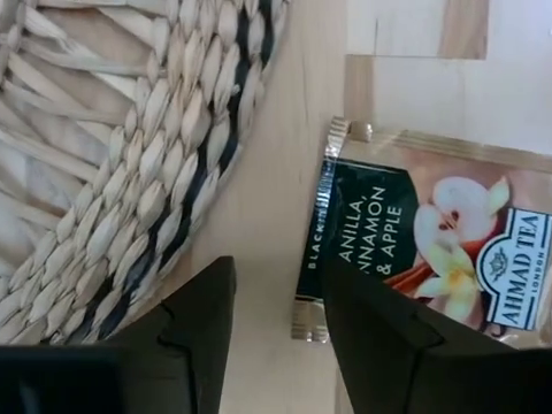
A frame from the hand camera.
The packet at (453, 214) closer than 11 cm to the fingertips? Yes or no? yes
